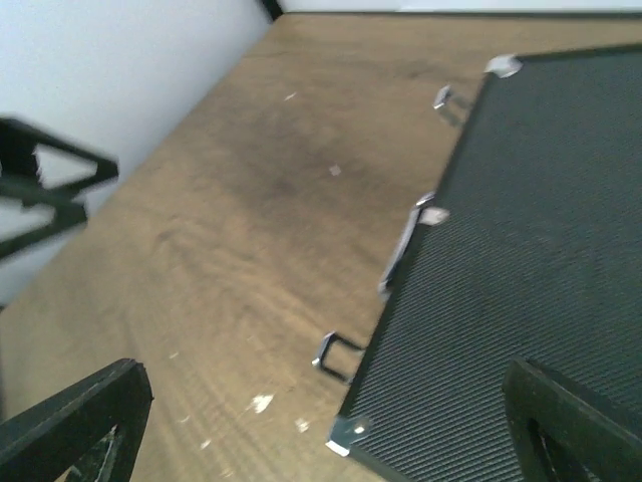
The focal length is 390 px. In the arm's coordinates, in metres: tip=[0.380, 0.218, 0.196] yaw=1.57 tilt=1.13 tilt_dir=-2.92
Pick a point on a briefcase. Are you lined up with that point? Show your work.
Briefcase: pixel (523, 251)
Where the gripper would land if it went straight down: (434, 454)
Offset right in the image: about 0.064 m
Offset up in the image: about 0.094 m
Image right, in the arm's axes = (cos(yaw), sin(yaw)) = (cos(1.57), sin(1.57)) = (0.001, 1.000)
Image up, in the arm's axes = (-sin(yaw), cos(yaw)) = (-1.000, 0.001)
Move = offset right * image right + offset up * image up = 0.064 * (0.001, 1.000) + 0.094 * (-1.000, 0.001) = (-0.094, 0.064) m
Target = tip + move = (0.380, 0.218) + (-0.094, 0.064) = (0.286, 0.282) m
Distance to move = sqrt((-0.094)^2 + 0.064^2) = 0.114 m
Lined up (within 0.02 m)? 0.114 >= 0.02, so no
